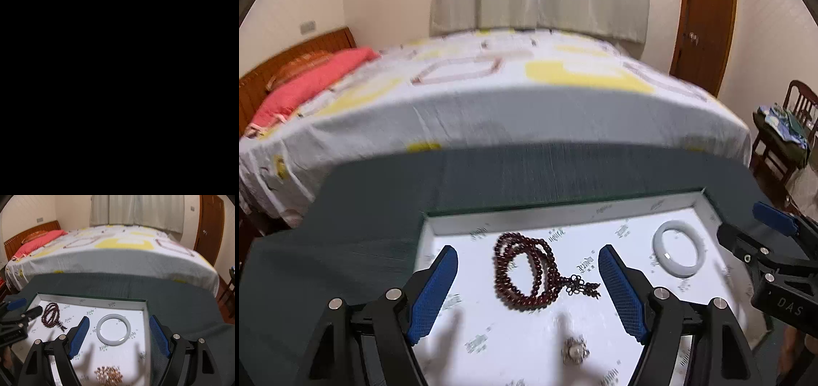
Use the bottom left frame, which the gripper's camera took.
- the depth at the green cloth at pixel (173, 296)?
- 10.4 inches
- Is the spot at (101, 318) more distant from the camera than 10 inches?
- nope
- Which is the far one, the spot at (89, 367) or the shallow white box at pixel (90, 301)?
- the shallow white box at pixel (90, 301)
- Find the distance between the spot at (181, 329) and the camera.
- 6.9 inches
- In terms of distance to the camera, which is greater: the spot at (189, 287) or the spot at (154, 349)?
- the spot at (189, 287)
